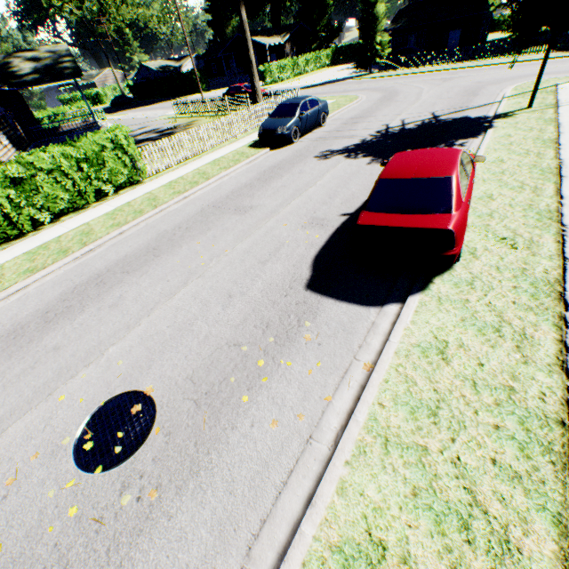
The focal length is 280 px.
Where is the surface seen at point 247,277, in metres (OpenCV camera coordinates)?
(-0.82, -0.15, 6.35)

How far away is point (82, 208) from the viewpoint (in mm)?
11734

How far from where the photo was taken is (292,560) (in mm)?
2680

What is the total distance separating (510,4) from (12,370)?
19377 mm

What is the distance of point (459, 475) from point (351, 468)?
110cm

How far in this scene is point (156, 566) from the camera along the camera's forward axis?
2877 mm

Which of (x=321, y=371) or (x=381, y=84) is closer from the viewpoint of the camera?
(x=321, y=371)

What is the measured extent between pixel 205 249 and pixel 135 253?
214 centimetres

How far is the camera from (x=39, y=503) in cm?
347

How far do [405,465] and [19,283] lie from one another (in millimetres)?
9667

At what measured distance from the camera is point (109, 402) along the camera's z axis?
442cm

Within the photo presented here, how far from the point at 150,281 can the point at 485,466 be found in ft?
22.5

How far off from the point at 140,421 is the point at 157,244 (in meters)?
5.48

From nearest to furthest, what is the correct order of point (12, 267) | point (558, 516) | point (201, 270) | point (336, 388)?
1. point (558, 516)
2. point (336, 388)
3. point (201, 270)
4. point (12, 267)

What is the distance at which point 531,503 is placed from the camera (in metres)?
2.73

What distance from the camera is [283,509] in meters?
3.08

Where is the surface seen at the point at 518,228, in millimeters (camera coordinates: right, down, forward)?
(4999, -1205, 6070)

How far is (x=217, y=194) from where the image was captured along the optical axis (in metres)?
10.6

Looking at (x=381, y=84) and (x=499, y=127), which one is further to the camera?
(x=381, y=84)

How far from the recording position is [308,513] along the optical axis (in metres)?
2.93

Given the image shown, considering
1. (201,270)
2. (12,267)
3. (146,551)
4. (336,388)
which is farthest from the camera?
(12,267)

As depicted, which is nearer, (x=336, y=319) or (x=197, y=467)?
(x=197, y=467)

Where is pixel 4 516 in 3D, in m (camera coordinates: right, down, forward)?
(-3.38, 2.79, 3.43)
